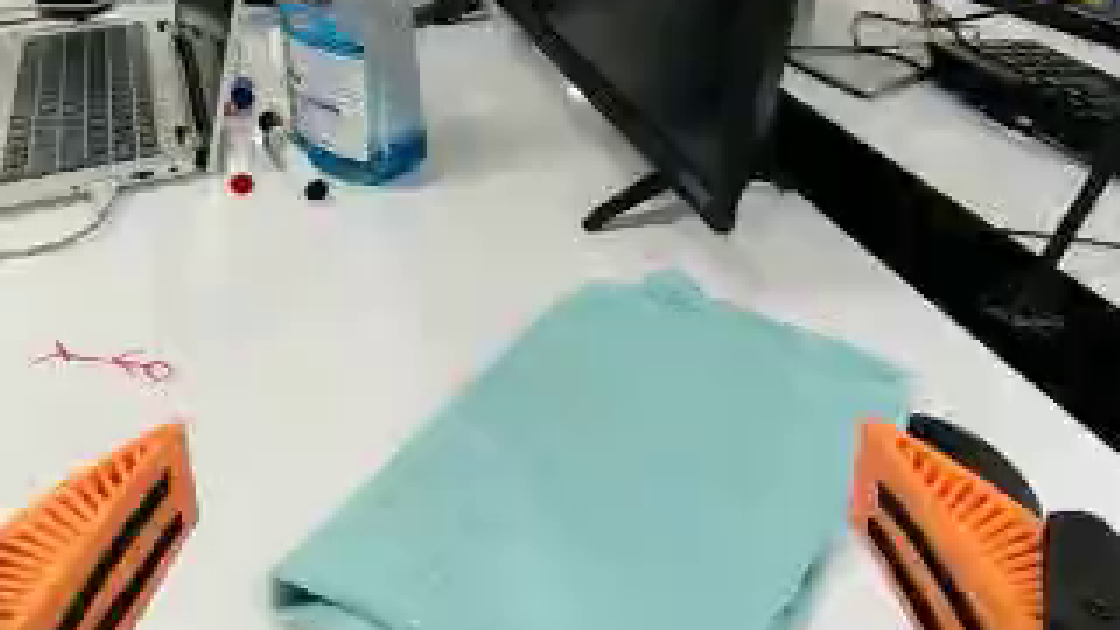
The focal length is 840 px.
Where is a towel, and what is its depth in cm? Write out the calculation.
Position in the image: (617, 509)
Opposite edges: (443, 408), (793, 621)
Size in the image = √((793 - 443)² + (621 - 408)²) = 410 px
True size ≈ 17.5 cm
Depth = focal length × true size / size in the image = 840 × 17.5 / 410 = 35.9 cm
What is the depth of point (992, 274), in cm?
51.0
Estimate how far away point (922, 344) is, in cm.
45.3
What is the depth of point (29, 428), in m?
0.401
